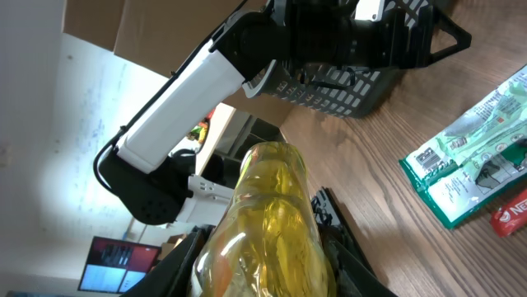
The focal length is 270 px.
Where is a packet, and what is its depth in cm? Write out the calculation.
Location: (473, 148)
Edge pixels: (462, 116), (514, 185)
Apparent span = √((514 − 462)² + (185 − 116)²) = 86 px
True span ≈ 12.2 cm
Depth = focal length × true span ÷ apparent span = 270 × 12.2 ÷ 86 = 38.3 cm
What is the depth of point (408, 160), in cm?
47.5
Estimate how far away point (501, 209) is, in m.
0.341
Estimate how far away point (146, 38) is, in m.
0.766
